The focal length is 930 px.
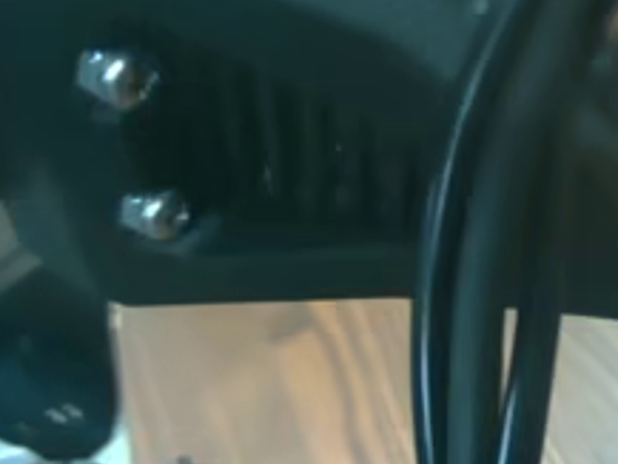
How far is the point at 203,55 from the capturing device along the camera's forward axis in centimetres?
9.0

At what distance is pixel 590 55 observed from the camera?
0.081 m

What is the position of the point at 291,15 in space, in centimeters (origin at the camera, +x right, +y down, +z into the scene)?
(-0.1, -1.9, 8.3)

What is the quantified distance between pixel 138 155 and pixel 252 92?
0.71 inches

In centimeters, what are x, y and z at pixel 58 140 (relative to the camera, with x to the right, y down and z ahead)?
(-2.6, -1.0, 10.4)

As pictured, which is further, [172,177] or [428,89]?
[172,177]

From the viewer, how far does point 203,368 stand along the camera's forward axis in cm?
79.0

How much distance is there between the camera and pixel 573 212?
85mm

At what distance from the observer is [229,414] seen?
0.721 m

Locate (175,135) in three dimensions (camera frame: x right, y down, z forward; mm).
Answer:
(-14, -10, 101)

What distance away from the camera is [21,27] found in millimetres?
92

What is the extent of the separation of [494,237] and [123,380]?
80.5 cm

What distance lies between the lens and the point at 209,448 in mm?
707

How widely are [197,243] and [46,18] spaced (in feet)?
0.106

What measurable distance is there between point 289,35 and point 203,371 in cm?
71.8

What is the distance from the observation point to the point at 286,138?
3.80 inches

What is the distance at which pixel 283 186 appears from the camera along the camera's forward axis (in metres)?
0.103

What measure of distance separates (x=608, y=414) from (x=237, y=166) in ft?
1.461
